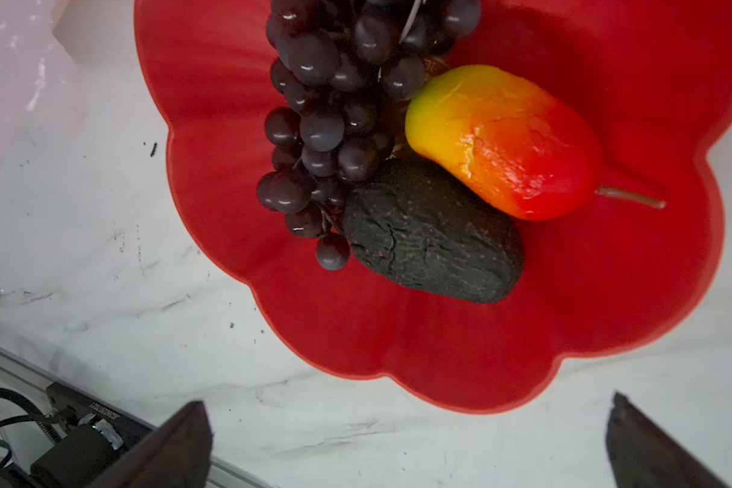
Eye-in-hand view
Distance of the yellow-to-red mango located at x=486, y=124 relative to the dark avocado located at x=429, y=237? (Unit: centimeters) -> 4.9 centimeters
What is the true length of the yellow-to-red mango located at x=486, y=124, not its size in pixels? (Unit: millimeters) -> 74 millimeters
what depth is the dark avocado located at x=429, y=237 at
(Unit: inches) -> 6.6 inches
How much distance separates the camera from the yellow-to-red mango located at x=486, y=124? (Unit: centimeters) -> 14.7 centimeters
